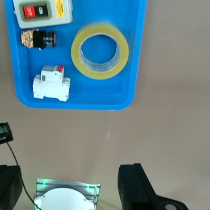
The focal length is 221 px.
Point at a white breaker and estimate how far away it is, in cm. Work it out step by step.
Pixel: (51, 84)
Edge pixels: (33, 81), (70, 83)
Size in pixels = √((70 − 33)² + (83 − 81)²) = 37 px
Physical size ≈ 7.9 cm
Distance = focal length × physical size / size in pixels = 221 × 7.9 / 37 = 47.2 cm
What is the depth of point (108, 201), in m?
0.70
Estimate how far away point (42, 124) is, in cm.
56.5
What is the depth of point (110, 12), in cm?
44.1
